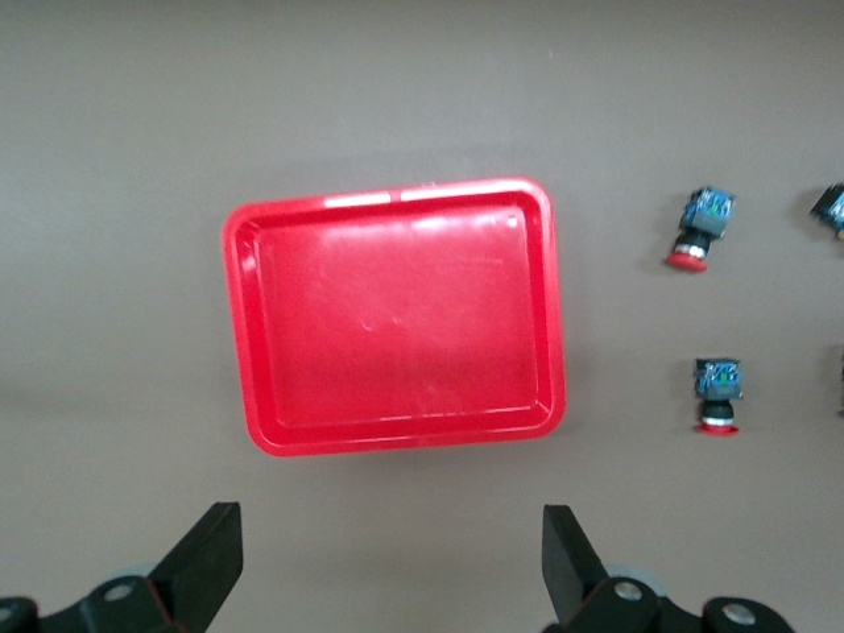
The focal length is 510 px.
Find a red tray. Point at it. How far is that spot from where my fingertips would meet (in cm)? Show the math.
Where the fingertips would meet: at (394, 515), depth ≈ 16.4 cm
Red tray: at (397, 313), depth ≈ 53.9 cm
Ahead = object depth - fingertip depth = 53.9 - 16.4 = 37.5 cm
Right of the fingertips ≈ -2.0 cm
Down from the fingertips ≈ -7.2 cm
Distance = √(ahead² + right² + down²) = √(37.5² + (-2.0)² + (-7.2)²) = 38.2 cm
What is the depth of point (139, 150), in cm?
53.2
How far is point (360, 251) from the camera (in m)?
0.533
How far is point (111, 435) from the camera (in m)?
0.569
